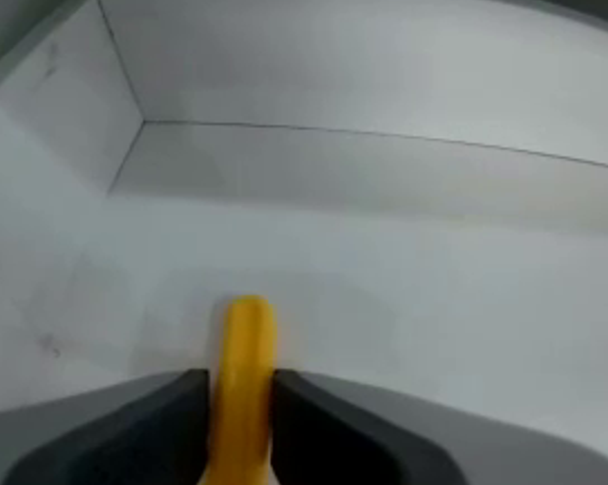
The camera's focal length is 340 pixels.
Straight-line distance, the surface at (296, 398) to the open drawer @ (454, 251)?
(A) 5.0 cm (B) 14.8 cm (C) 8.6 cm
C

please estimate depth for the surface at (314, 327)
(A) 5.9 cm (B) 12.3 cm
B

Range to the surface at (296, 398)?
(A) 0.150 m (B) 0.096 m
B

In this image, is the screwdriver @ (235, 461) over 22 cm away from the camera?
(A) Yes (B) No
B

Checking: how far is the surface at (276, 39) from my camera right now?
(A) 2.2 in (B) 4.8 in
B

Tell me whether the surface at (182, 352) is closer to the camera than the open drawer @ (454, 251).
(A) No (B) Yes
B

